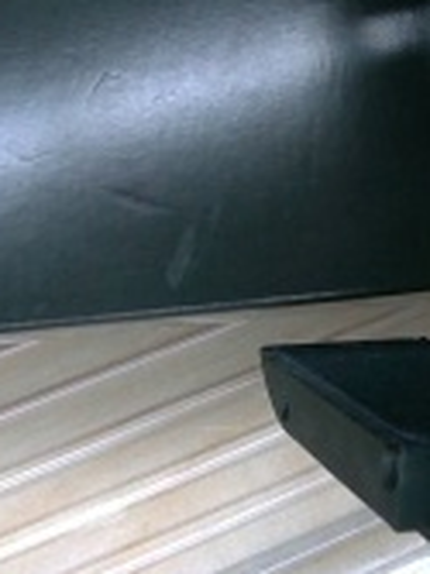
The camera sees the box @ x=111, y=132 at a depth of 0.080 m.
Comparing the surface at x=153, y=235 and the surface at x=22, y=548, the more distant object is the surface at x=22, y=548.
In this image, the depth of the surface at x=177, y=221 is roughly 0.080 m.
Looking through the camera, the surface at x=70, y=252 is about 0.080 m away.
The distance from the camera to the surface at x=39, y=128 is 0.079 m.
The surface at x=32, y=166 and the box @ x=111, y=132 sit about 0.009 m from each other.
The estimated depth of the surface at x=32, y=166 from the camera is 0.080 m.
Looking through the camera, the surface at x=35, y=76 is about 0.079 m away.
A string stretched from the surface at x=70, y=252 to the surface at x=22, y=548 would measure 0.080 m.
